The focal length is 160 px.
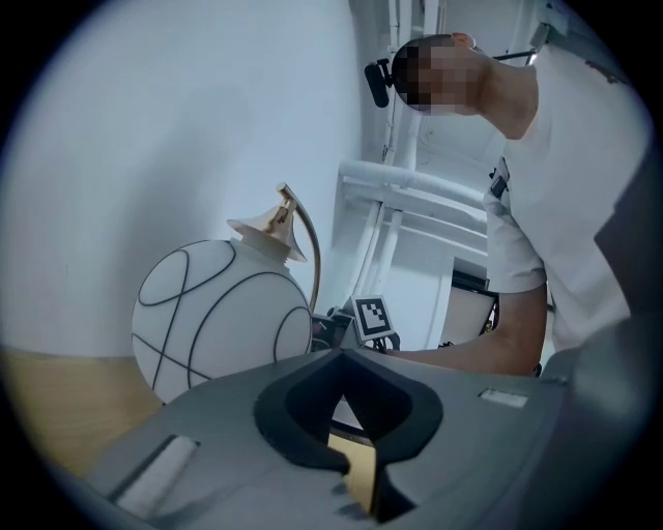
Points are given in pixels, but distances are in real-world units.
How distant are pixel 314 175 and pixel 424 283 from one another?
122.1 cm

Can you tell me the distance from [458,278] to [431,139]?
1810 millimetres

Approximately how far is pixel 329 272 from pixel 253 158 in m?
1.103

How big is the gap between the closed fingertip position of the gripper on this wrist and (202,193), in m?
0.453

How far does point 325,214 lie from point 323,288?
2.060 ft

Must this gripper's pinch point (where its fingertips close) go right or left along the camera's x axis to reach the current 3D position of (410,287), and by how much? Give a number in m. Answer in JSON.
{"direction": "right", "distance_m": 0.665}

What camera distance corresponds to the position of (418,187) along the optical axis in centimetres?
99.8

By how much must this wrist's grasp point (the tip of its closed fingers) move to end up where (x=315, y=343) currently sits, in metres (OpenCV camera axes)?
(-0.032, 0.049, 0.083)

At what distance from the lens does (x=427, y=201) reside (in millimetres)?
1113

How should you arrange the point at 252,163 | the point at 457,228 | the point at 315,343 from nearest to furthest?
the point at 315,343 < the point at 252,163 < the point at 457,228

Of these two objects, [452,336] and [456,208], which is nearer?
[456,208]

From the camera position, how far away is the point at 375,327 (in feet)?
0.703

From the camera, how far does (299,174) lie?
0.678m

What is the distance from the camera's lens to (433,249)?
133.8 centimetres

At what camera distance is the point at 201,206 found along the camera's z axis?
0.314m

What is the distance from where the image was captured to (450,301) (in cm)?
149.3

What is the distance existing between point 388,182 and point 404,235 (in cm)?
54.3

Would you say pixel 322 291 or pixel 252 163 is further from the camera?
pixel 322 291

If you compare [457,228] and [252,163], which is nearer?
[252,163]

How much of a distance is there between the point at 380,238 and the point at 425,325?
0.834 m

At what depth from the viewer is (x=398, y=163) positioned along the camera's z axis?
1398 millimetres

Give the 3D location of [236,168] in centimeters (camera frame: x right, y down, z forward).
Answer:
(-28.2, -28.5, 37.0)

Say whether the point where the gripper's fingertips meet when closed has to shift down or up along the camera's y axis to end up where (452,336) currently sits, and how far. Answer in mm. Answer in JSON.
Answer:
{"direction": "down", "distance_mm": 766}

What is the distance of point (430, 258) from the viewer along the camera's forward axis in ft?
4.339

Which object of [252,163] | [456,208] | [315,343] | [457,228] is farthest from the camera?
[457,228]

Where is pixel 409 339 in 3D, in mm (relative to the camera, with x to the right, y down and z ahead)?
(631, 611, 1155)

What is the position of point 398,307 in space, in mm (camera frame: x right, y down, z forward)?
(546, 359, 1242)
